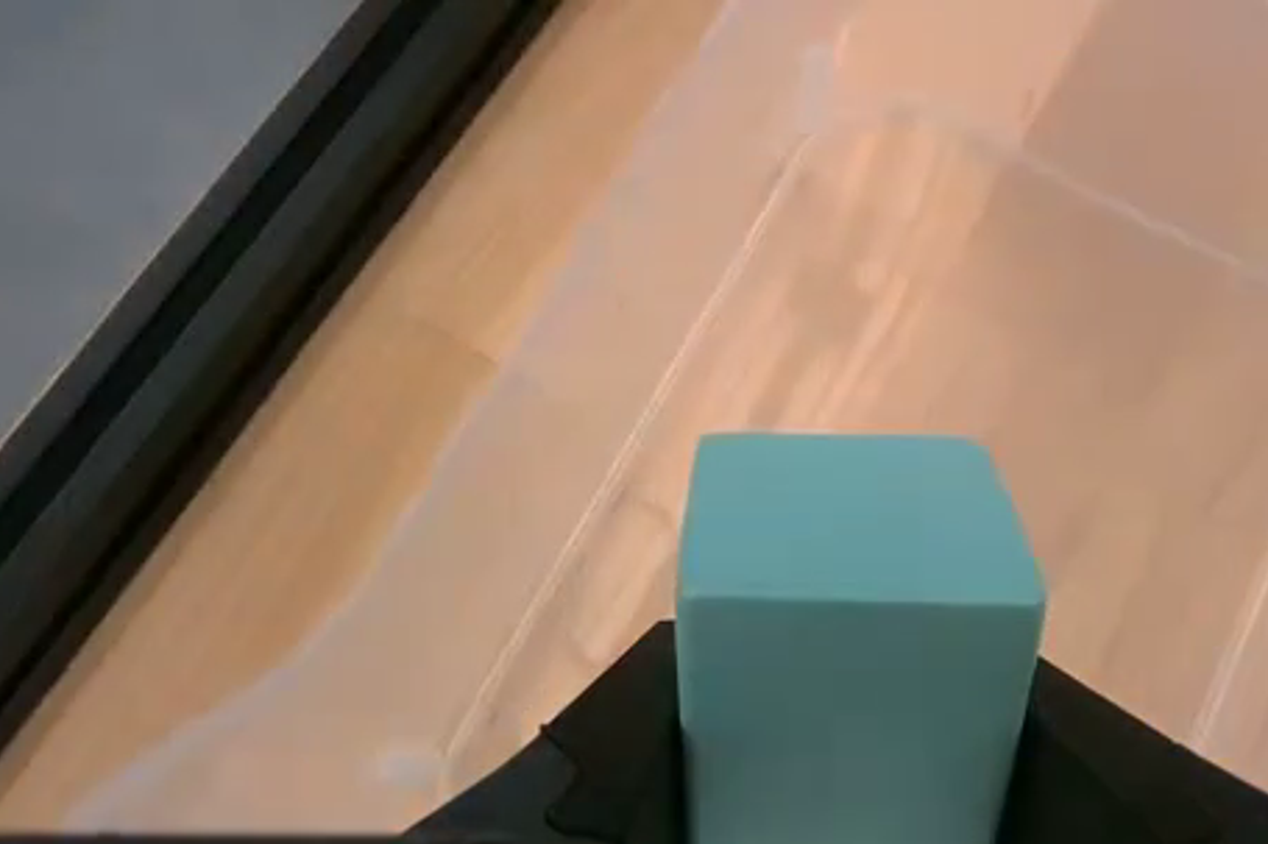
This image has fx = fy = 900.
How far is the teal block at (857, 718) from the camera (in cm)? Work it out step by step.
Physical size ≈ 2.9 cm
Edge pixels: (684, 718), (1021, 718)
Apparent size = 1021 − 684 = 337 px
Depth = focal length × physical size ÷ apparent size = 900 × 2.9 ÷ 337 = 7.7 cm
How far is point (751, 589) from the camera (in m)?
0.072
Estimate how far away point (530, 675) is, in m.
0.163
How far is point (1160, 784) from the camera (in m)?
0.066
